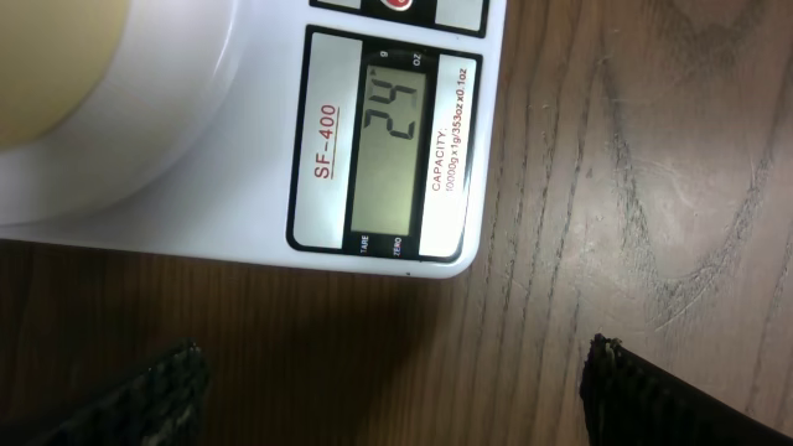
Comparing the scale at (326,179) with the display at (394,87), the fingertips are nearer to the scale.
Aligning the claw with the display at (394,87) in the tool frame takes 0.1 cm left and 5.5 cm up.
